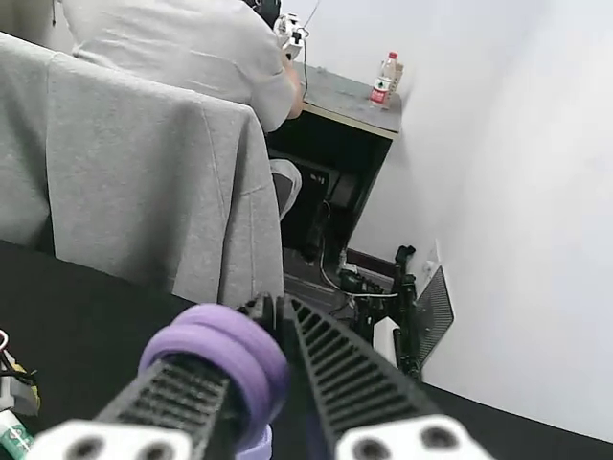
how much deeper in the frame is the spot at pixel column 148, row 112 than the spot at pixel column 48, row 312
Roughly 8.2 centimeters.
how far is the spot at pixel column 395, row 405 from the spot at pixel column 545, row 436 in real life
Roughly 60.3 centimeters.
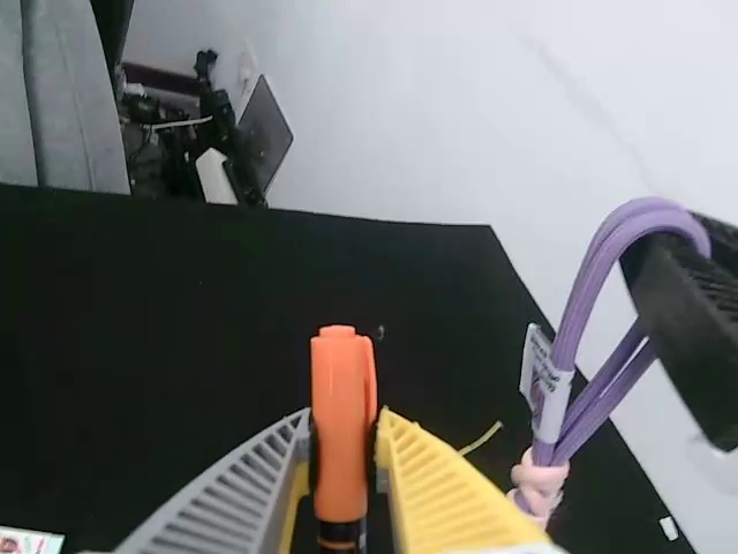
how much deeper in the frame is the spot at pixel column 351, row 483 than the spot at pixel column 420, row 499
Roughly 3.1 centimeters.
how far is the spot at pixel column 338, row 516 from the spot at pixel column 355, row 342 in real life
Roughly 4.1 centimeters.
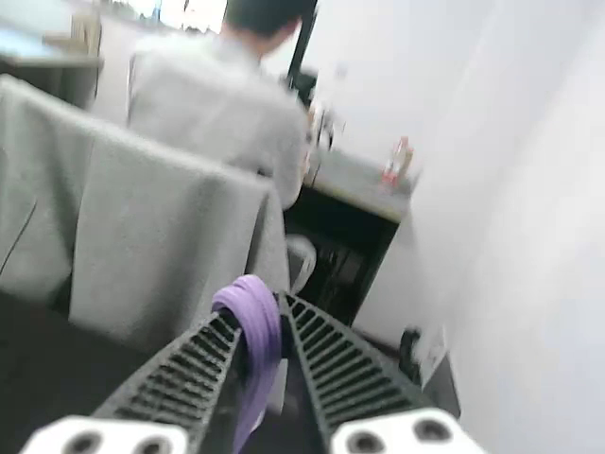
how far is the spot at pixel column 215, row 71 from the spot at pixel column 325, row 410 in real life
Roughly 77.7 centimeters.
